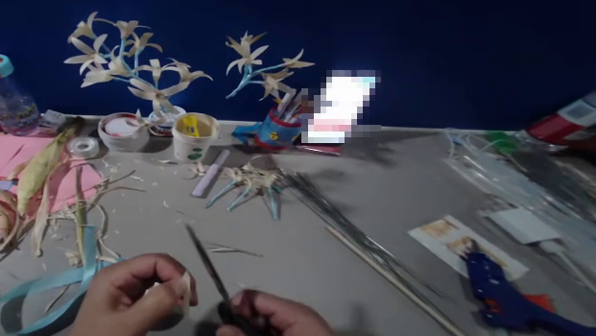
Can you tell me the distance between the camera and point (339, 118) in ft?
2.096

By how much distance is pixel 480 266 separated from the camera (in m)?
0.533

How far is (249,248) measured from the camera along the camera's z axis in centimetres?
43.9

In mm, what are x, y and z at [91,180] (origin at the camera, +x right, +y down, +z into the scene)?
(-299, 33, 402)

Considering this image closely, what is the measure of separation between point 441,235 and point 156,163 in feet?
1.369

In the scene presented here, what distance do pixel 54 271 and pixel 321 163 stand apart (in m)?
0.470

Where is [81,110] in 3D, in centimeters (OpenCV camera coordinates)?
(-39.0, -14.7, 47.7)

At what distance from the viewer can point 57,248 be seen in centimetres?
32.1

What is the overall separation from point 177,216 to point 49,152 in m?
0.253

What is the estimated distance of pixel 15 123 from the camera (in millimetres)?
371

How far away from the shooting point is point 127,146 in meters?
0.456

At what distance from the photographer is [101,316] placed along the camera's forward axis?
19.0 cm

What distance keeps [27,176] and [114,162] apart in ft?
0.475

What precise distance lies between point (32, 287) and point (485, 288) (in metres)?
0.537

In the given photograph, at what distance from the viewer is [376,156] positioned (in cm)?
65.6

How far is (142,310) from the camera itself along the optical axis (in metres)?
0.198

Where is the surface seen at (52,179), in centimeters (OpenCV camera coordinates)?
(-35.6, 3.3, 37.2)
